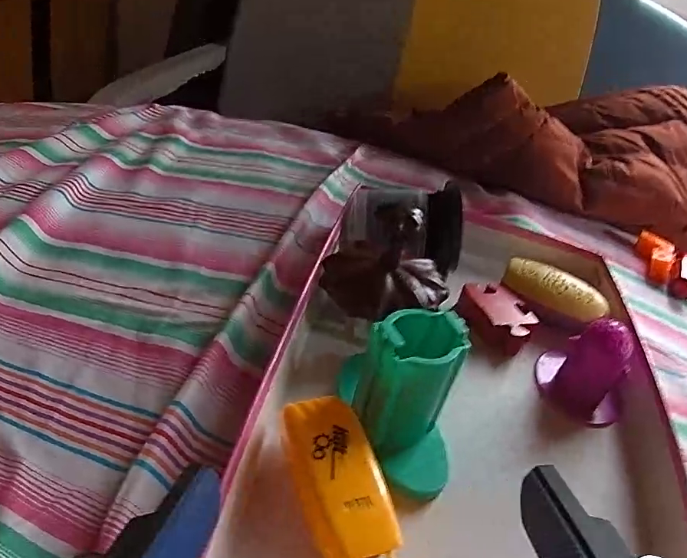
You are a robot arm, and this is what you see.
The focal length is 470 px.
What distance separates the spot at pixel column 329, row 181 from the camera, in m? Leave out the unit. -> 0.373
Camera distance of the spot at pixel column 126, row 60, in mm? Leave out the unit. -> 1239
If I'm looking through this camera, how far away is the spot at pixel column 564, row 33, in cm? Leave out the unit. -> 81.3
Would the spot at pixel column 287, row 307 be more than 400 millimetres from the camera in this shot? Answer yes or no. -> No.
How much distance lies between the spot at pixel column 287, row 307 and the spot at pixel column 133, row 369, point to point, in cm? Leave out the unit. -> 8.8
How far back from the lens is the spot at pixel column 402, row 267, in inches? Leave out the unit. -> 9.1
